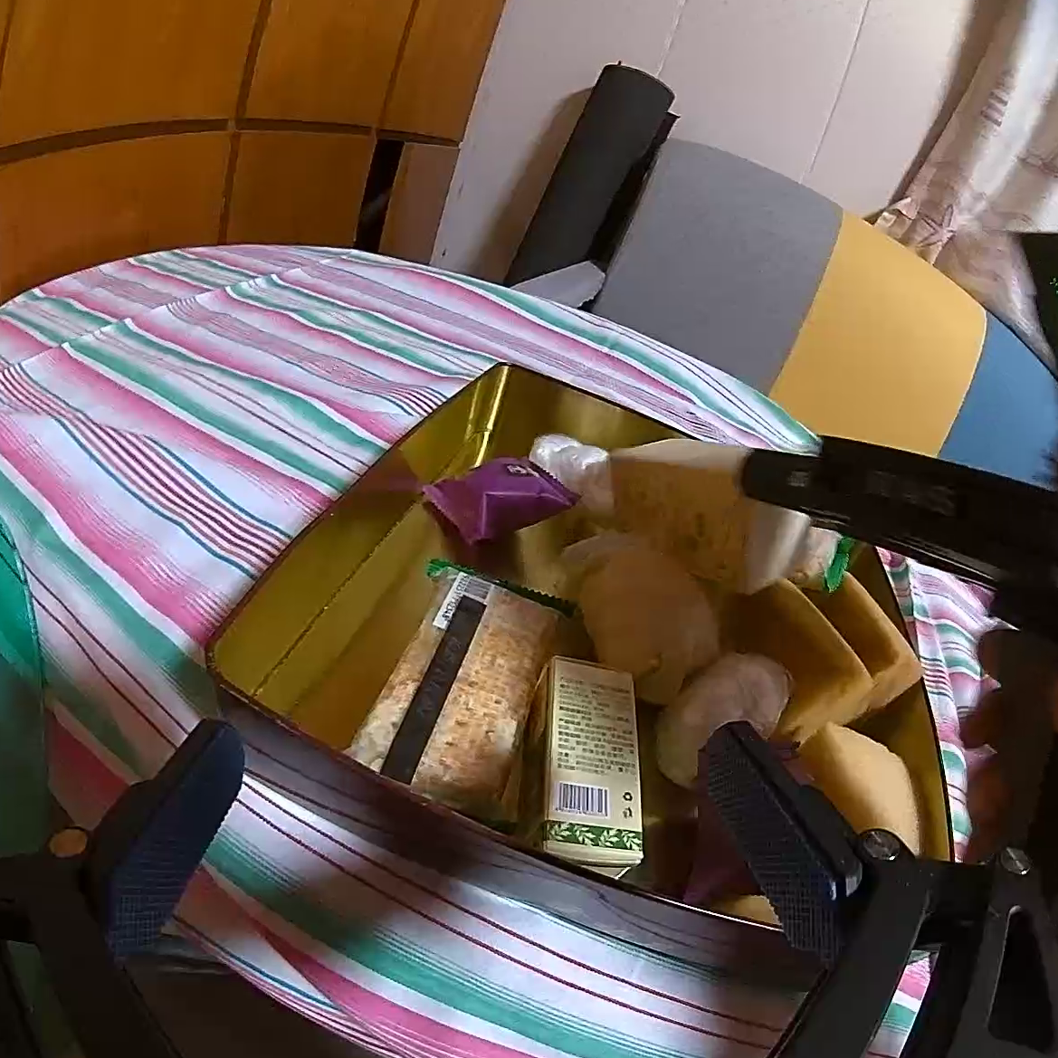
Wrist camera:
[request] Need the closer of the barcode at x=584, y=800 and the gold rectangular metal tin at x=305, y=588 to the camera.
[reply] The barcode, it seems.
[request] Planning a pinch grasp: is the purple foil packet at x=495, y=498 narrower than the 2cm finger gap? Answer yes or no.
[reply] No.
